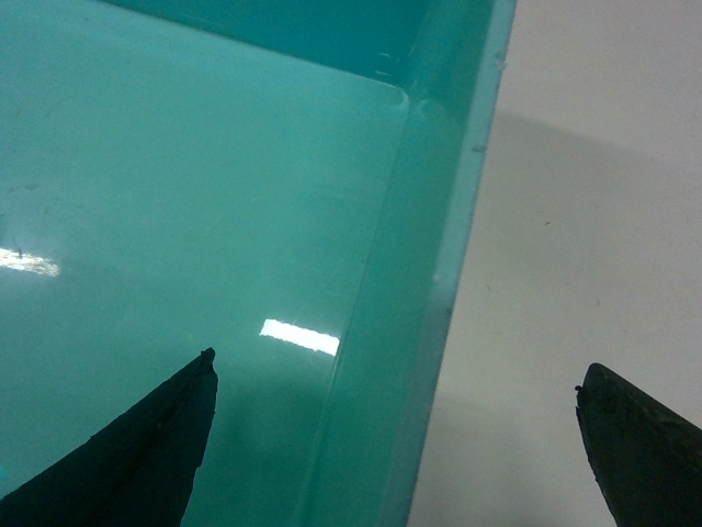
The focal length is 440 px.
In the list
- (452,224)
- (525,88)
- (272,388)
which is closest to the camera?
(452,224)

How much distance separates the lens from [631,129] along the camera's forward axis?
7.97 inches

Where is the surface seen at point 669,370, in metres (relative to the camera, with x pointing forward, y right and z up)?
(0.168, 0.120, -0.037)

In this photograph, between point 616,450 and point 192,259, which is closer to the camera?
point 616,450

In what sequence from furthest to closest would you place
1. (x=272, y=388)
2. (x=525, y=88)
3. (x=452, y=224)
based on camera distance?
(x=525, y=88), (x=272, y=388), (x=452, y=224)

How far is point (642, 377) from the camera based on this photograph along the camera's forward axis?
166 millimetres

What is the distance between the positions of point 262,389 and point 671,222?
185 millimetres

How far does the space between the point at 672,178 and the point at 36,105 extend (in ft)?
0.897

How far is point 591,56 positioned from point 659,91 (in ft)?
0.120

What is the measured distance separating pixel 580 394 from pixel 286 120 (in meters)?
0.148

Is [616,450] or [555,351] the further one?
[555,351]

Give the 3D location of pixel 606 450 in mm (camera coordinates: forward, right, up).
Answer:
(90, 51, -37)

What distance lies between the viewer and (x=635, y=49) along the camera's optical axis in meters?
0.216

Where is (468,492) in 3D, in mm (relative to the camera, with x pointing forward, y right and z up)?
(147, 37, -73)

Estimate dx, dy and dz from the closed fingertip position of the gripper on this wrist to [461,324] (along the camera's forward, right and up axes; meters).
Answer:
(0.064, 0.030, 0.004)

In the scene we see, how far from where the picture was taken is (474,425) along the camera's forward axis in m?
0.153

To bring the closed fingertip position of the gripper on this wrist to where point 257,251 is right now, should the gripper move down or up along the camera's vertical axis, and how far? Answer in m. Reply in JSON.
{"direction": "up", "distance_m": 0.031}

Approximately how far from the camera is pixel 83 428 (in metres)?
0.146

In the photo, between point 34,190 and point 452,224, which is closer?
point 452,224

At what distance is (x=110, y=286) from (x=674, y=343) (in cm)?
21.6

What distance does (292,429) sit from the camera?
0.151 metres

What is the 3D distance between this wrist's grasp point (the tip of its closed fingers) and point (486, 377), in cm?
7.1

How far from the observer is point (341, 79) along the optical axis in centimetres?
19.3

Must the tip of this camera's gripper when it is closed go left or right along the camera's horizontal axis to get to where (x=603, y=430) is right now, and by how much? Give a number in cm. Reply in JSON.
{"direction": "right", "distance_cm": 4.2}

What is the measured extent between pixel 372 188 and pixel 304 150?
0.032 m

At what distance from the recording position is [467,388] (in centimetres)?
15.7

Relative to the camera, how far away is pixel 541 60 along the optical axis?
0.209m
